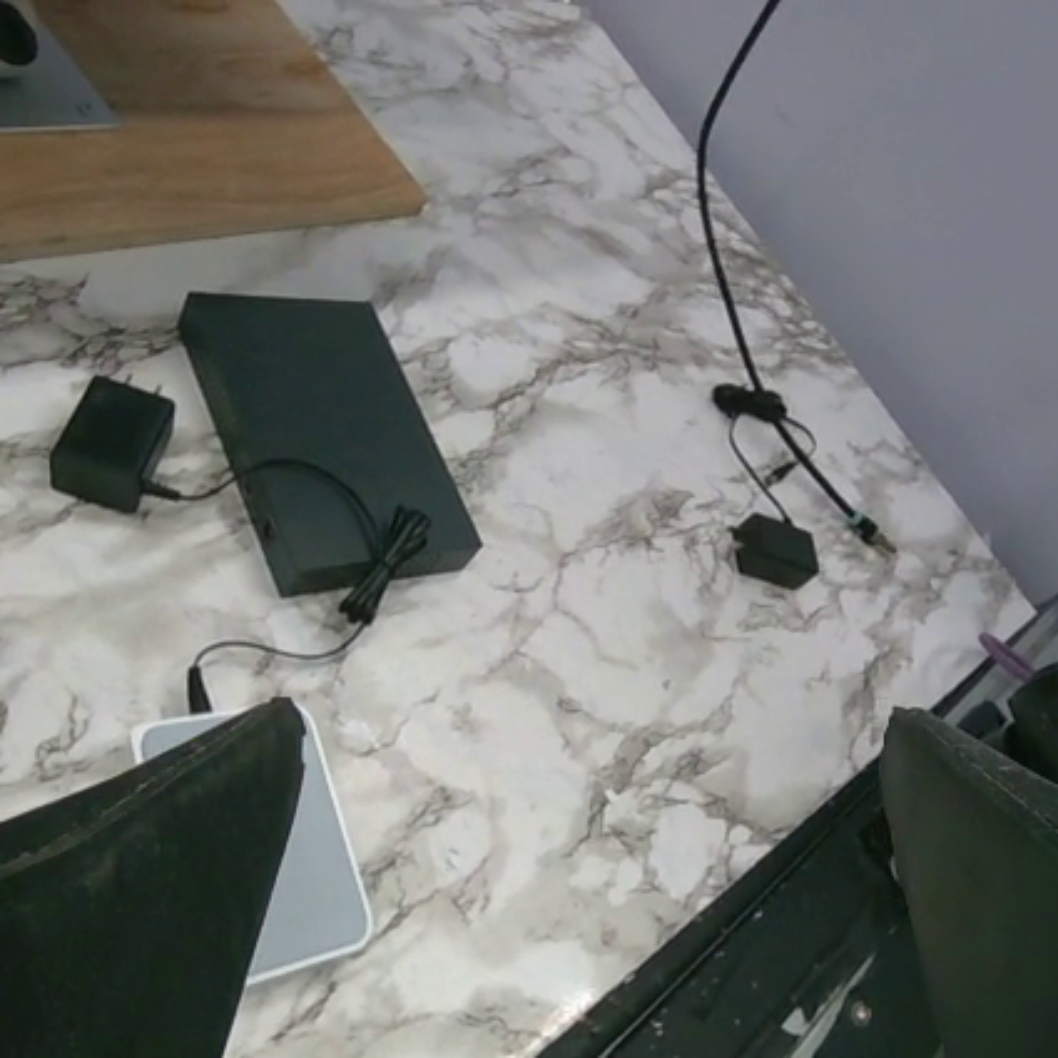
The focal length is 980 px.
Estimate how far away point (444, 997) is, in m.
0.396
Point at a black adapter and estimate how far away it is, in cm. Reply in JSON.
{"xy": [113, 441], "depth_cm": 40.5}
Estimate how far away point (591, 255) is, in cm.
72.2
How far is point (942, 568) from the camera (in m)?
0.777
